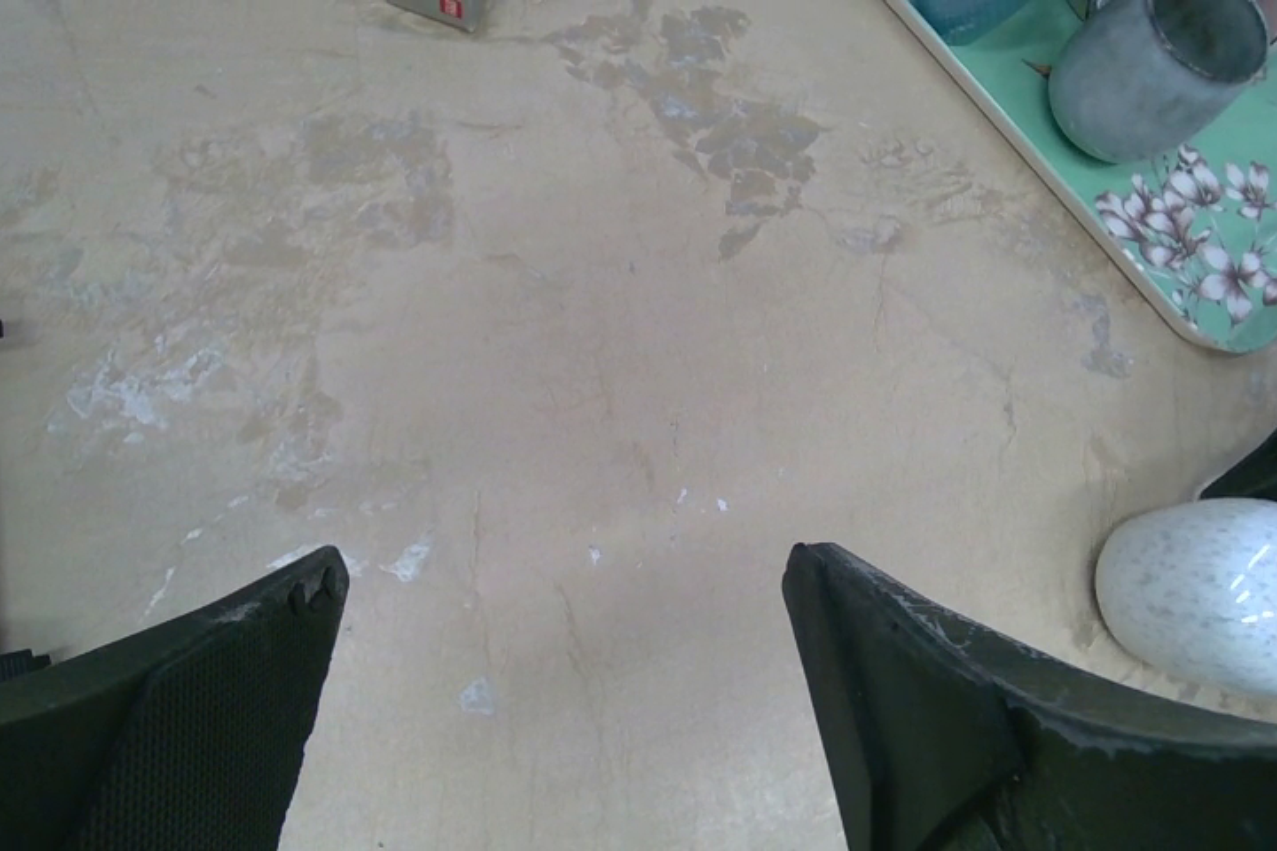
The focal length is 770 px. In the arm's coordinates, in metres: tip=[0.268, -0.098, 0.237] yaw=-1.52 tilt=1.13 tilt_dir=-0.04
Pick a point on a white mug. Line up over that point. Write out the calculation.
White mug: at (1228, 584)
Where the gripper would land: (511, 621)
Offset right in the image ≈ 0.323 m
Offset up in the image ≈ 0.017 m
Image right, in the arm's axes = (cos(yaw), sin(yaw)) = (cos(-1.52), sin(-1.52)) = (0.051, -0.999)
Image up, in the arm's axes = (-sin(yaw), cos(yaw)) = (0.999, 0.051)
Move = offset right × image right + offset up × image up = 0.323 × (0.051, -0.999) + 0.017 × (0.999, 0.051) = (0.033, -0.322) m
Target = tip + move = (0.268, -0.098) + (0.033, -0.322) = (0.301, -0.420) m
Distance to move = √(0.033² + (-0.322)²) = 0.324 m
Lined up before moving (within 0.02 m)? 0.324 ≥ 0.02, so no
